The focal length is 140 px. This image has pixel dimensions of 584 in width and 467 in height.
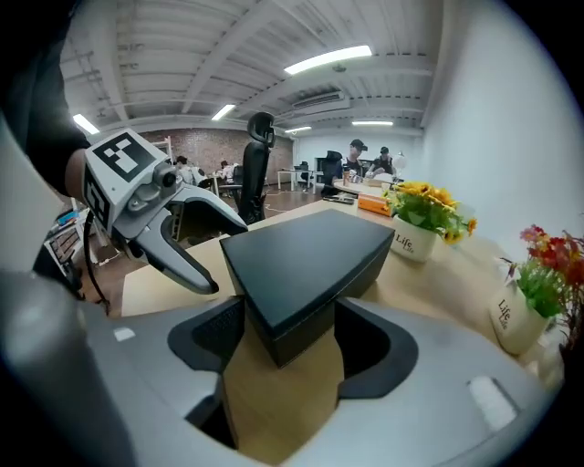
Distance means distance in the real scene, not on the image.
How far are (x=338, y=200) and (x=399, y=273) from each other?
0.551m

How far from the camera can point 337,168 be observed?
196.2 cm

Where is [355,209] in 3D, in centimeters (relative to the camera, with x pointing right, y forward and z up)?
(29.6, 59.6, 9.8)

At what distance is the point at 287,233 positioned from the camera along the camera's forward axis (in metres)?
0.155

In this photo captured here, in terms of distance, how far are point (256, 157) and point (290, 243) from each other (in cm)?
73.8

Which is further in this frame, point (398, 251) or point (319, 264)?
point (398, 251)

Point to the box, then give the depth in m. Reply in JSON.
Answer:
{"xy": [307, 255], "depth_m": 0.127}

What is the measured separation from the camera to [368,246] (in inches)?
4.48

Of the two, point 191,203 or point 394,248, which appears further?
point 394,248

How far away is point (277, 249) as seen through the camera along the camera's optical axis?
12.6 centimetres

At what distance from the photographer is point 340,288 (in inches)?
3.93

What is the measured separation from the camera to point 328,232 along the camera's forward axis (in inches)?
5.21

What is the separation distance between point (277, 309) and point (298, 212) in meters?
0.487

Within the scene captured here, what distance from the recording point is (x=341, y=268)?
96 millimetres

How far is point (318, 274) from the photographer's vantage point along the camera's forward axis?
0.353ft

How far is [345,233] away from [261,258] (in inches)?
3.24

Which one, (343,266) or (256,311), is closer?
(256,311)

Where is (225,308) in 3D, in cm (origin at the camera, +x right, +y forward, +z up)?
(-3.5, 6.4, -4.2)
